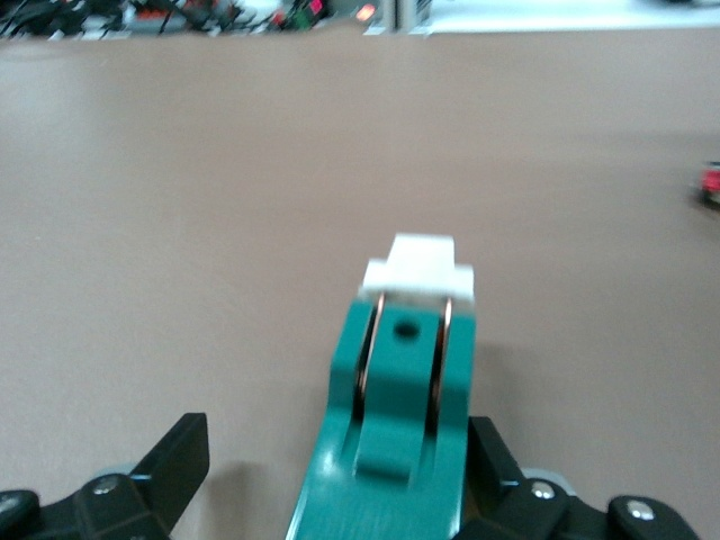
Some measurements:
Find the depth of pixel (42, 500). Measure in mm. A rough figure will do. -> Pixel (42, 500) appears at a camera distance of 148 mm.
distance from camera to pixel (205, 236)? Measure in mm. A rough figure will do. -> The estimated depth of pixel (205, 236) from the camera is 255 mm.
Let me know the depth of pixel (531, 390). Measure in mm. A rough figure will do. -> Seen from the camera, pixel (531, 390) lies at a depth of 169 mm.
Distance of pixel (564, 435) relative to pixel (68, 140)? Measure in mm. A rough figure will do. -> Taking depth into account, pixel (68, 140) and pixel (564, 435) are 425 mm apart.
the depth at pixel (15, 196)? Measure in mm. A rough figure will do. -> From the lens, pixel (15, 196) is about 302 mm away.
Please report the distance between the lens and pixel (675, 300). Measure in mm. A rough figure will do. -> Pixel (675, 300) sits 199 mm from the camera.
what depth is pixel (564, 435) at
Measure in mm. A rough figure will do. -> Measured from the camera, pixel (564, 435) is 155 mm away.
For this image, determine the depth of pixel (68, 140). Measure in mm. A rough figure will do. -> Judging by eye, pixel (68, 140) is 368 mm from the camera.
